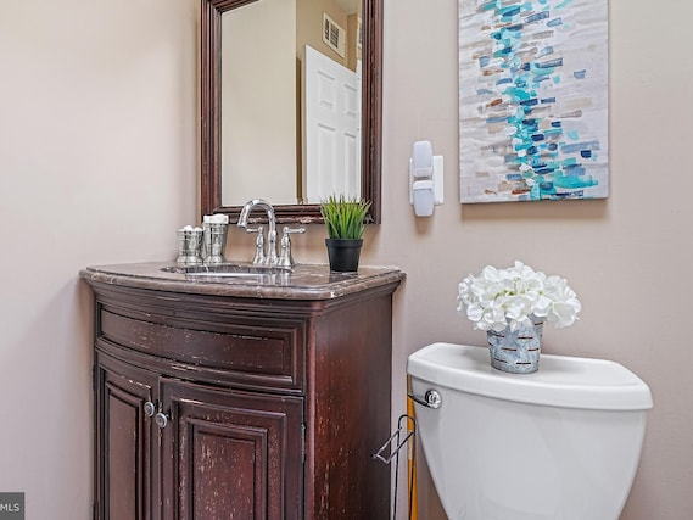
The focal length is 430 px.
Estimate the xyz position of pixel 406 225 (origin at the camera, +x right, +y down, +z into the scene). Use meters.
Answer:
(0.16, -0.09, 1.19)

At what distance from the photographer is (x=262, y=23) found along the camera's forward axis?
142 cm

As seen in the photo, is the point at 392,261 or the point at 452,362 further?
the point at 392,261

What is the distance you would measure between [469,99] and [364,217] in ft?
1.30

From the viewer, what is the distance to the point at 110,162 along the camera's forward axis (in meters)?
1.28

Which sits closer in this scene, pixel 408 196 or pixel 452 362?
pixel 452 362

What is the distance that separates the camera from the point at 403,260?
3.91ft

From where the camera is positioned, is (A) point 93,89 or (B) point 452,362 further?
(A) point 93,89

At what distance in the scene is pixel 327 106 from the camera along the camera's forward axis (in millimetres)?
1296

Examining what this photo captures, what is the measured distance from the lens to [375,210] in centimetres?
121

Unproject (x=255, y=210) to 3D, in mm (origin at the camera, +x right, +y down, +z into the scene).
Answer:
(-303, -165, 1422)

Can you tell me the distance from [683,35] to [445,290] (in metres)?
0.72

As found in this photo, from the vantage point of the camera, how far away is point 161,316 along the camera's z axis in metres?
0.96

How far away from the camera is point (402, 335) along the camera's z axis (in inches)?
46.9

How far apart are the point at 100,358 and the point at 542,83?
1.34 m

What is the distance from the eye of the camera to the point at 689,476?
92cm

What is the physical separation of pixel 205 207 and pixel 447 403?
1.06m

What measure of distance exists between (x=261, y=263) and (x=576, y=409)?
90 centimetres

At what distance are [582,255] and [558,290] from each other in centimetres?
20

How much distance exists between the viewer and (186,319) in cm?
91

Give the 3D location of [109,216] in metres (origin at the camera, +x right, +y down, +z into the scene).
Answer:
(-0.72, -0.13, 1.28)
